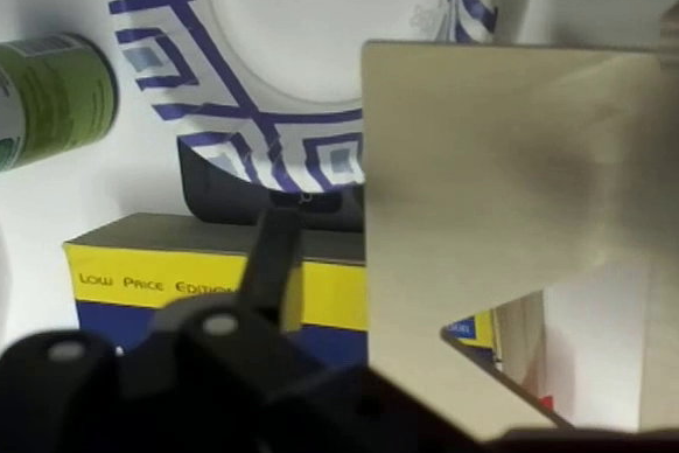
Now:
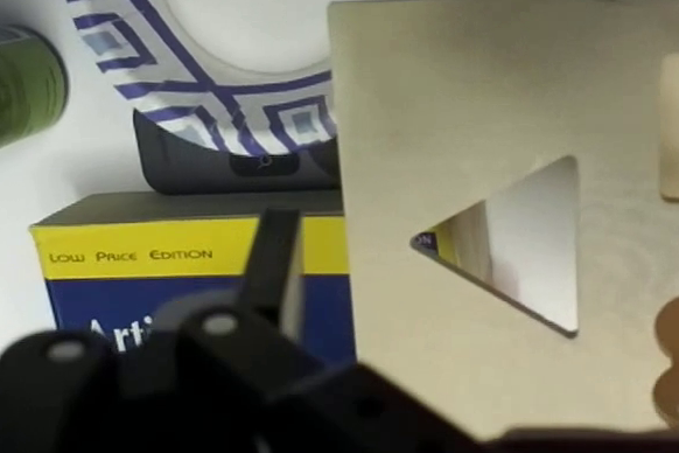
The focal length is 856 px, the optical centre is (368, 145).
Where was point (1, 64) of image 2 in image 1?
[45, 74]
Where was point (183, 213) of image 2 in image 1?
[211, 245]
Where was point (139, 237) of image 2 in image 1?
[166, 266]
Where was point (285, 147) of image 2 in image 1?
[319, 186]
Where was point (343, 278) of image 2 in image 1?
[360, 333]
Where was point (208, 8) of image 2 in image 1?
[258, 29]
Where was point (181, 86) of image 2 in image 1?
[221, 111]
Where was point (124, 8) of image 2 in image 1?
[169, 24]
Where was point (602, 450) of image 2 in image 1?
on the gripper
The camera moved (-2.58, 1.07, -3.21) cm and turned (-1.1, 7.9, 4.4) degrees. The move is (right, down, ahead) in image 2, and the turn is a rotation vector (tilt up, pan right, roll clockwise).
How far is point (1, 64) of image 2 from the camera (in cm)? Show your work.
Same point in image 1: (45, 74)
Lens distortion: small
Without the rotation = (45, 74) rotated by (1.1, -7.9, -4.4) degrees = (-104, 84)
Disparity in x = -104 - 1 = -105 px
Pixels from centre = -104 - 368 = -472 px
Depth = (focal length · move right - pixels from centre · move ahead) / disparity = (856 · (-2.58) - (-472) · (-3.21)) / (-105) = (-2208.48 - 1515.12) / (-105) = -3723.6 / (-105) = 35.5 cm
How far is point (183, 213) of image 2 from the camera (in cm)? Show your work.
Same point in image 1: (211, 245)
Lens distortion: small
Without the rotation = (211, 245) rotated by (1.1, -7.9, -4.4) degrees = (94, 248)
Disparity in x = 94 - 183 = -89 px
Pixels from centre = 94 - 368 = -274 px
Depth = (focal length · move right - pixels from centre · move ahead) / disparity = (856 · (-2.58) - (-274) · (-3.21)) / (-89) = (-2208.48 - 879.54) / (-89) = -3088.02 / (-89) = 34.7 cm
